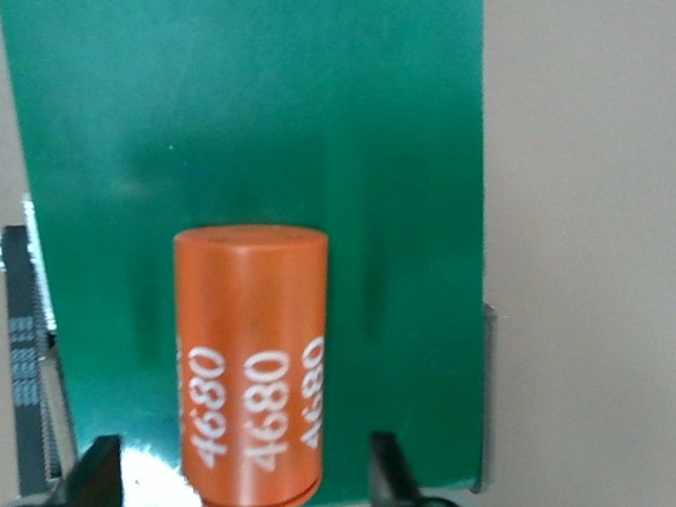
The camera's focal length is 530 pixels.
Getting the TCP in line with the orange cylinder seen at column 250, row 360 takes 0 cm to the right and 4 cm up.
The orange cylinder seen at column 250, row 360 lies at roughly 14 cm from the camera.
